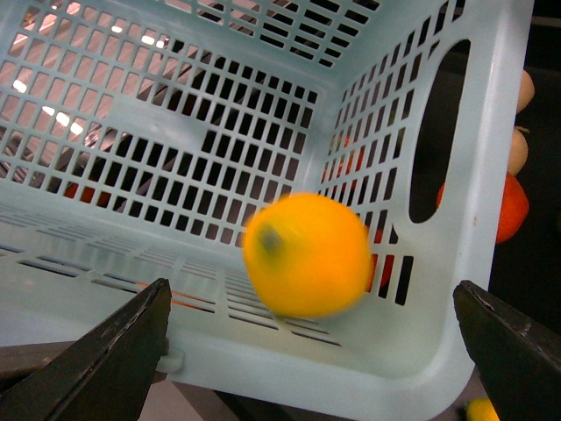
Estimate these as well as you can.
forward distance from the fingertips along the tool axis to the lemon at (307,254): 8.0 centimeters
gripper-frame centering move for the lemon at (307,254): 0.6 centimeters to the right; 4.5 centimeters down
